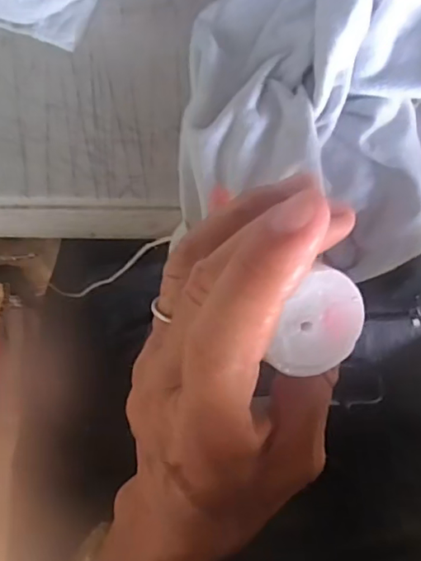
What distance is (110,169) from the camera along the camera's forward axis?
0.254 metres

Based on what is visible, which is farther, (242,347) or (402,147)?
(402,147)

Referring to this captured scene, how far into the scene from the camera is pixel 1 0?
0.807ft

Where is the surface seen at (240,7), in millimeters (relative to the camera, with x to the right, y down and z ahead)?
(12, -123, 259)

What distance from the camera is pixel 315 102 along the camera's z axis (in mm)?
233

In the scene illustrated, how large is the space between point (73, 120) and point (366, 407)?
0.890 ft

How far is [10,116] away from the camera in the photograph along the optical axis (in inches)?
10.08

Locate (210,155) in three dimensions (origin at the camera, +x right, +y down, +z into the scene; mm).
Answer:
(-1, -53, 240)

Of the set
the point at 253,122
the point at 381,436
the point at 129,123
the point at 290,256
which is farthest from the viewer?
the point at 381,436

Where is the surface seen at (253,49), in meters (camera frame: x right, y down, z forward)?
(0.018, -0.102, 0.253)

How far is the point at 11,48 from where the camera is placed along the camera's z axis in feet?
0.861

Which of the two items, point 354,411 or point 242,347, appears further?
point 354,411

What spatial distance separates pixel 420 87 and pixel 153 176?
0.116 metres

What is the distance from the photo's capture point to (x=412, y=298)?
1.260ft

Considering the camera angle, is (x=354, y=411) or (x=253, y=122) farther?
(x=354, y=411)

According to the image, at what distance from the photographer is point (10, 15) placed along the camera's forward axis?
0.823 feet

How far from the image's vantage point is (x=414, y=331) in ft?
1.261

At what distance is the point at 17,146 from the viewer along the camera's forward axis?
0.252 meters

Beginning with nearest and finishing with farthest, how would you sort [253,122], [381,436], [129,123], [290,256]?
[290,256], [253,122], [129,123], [381,436]

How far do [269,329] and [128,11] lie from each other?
20.6 centimetres

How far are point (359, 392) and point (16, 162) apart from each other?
272mm

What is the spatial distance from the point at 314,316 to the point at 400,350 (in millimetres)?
248

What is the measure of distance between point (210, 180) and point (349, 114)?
0.063m
